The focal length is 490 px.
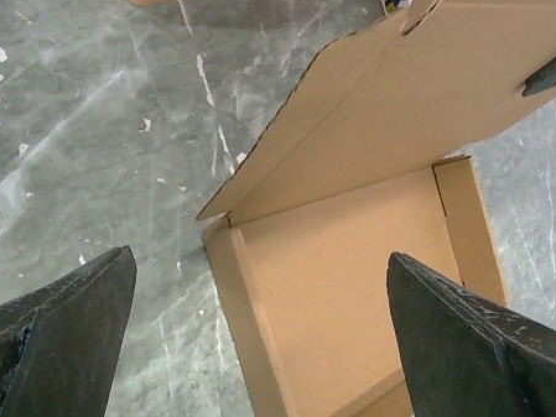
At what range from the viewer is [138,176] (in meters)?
0.237

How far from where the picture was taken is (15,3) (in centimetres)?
21.7

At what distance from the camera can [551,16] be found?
17.6 cm

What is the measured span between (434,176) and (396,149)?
0.121m

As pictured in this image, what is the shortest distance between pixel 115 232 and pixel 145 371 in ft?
0.217

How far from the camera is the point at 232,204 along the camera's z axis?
217 millimetres

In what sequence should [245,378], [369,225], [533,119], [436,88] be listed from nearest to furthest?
1. [436,88]
2. [245,378]
3. [369,225]
4. [533,119]

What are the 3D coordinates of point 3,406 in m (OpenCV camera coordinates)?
(-0.044, 0.032, 0.077)

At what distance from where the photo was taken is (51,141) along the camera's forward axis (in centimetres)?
21.5

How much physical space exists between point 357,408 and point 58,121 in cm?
22.6

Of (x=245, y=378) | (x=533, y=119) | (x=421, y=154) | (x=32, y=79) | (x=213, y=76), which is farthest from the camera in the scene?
(x=533, y=119)

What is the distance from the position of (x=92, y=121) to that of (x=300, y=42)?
0.513 feet

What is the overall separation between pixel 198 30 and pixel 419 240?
0.672 ft

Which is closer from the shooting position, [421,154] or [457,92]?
[457,92]

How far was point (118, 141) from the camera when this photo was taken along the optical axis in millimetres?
234

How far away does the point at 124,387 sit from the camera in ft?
0.705

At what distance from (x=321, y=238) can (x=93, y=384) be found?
0.639 feet

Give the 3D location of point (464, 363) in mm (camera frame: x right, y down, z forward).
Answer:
(35, 29, 93)

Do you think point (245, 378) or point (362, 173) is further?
point (362, 173)

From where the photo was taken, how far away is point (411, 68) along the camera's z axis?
161 mm

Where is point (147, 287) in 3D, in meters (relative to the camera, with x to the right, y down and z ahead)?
(-0.062, 0.038, 0.230)

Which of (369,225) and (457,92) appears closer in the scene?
(457,92)

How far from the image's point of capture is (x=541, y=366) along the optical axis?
69 millimetres
